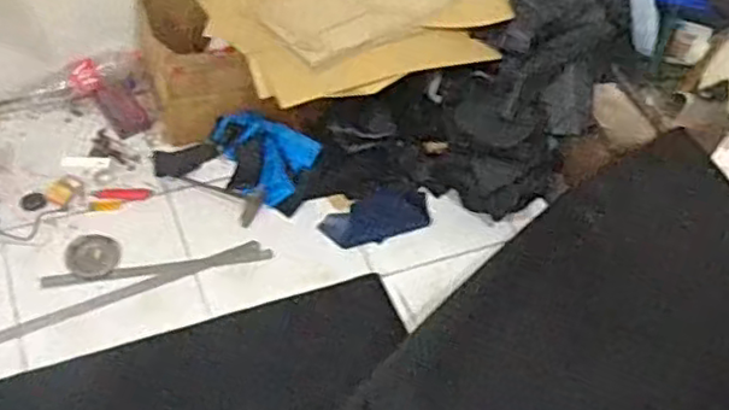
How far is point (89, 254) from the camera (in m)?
1.718
